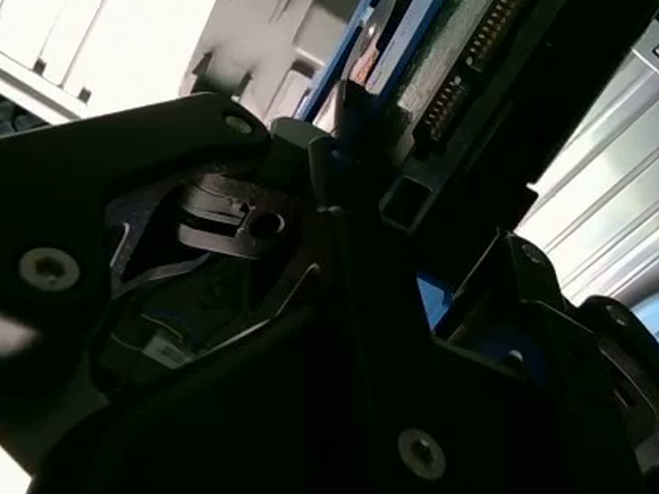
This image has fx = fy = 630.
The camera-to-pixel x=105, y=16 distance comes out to 46.9 cm.
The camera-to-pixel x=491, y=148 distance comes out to 12.0 cm.
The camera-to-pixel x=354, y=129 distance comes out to 14.9 cm.
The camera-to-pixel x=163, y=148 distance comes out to 9.6 cm.
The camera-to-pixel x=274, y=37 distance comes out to 45.5 cm.
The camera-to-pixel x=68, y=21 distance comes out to 47.3 cm.
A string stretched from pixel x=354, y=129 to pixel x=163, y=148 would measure 6.3 cm.
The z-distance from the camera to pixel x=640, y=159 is 49.5 cm.
